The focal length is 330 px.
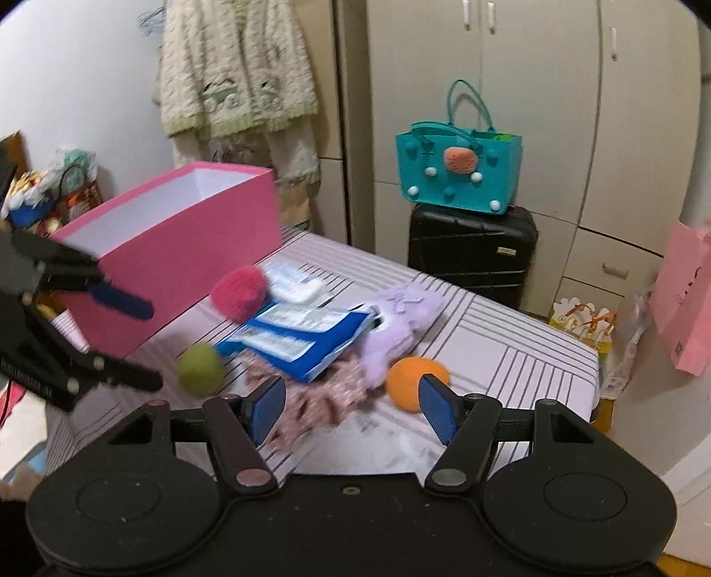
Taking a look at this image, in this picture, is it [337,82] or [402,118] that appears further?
[402,118]

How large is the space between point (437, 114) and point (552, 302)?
0.716 m

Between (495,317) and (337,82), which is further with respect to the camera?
(337,82)

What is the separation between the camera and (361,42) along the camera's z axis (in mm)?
795

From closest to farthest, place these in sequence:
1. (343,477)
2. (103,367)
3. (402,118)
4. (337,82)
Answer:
(343,477) → (103,367) → (337,82) → (402,118)

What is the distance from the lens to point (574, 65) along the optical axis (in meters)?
0.533

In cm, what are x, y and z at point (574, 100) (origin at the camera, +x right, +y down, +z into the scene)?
(59.4, -54.6, 59.6)

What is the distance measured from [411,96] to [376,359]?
0.900m

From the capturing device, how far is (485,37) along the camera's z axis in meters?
0.615

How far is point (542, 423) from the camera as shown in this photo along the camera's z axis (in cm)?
7.6

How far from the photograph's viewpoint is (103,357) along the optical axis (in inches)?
5.79

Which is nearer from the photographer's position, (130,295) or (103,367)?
(103,367)

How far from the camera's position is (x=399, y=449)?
0.210m

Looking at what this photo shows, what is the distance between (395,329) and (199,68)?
3.213 feet

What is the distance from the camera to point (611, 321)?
0.804m

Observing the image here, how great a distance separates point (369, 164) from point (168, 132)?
678mm

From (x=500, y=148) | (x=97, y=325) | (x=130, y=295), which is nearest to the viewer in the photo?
(x=130, y=295)

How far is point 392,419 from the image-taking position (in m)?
0.229

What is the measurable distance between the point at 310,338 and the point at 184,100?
905 millimetres

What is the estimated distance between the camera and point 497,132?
30.26 inches

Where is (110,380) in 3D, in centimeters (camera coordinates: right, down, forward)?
(-13.5, 4.1, 14.8)

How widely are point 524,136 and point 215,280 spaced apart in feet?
2.830

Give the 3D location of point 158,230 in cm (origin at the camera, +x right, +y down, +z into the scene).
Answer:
(-18.4, -7.4, 27.3)
